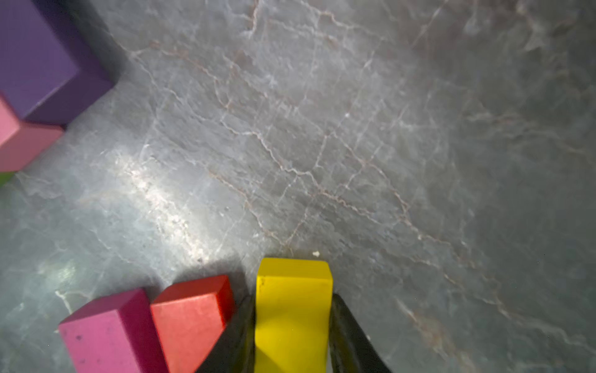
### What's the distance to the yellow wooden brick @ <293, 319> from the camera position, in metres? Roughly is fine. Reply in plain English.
Along the camera's viewing axis, the yellow wooden brick @ <293, 319> is 0.08 metres out.

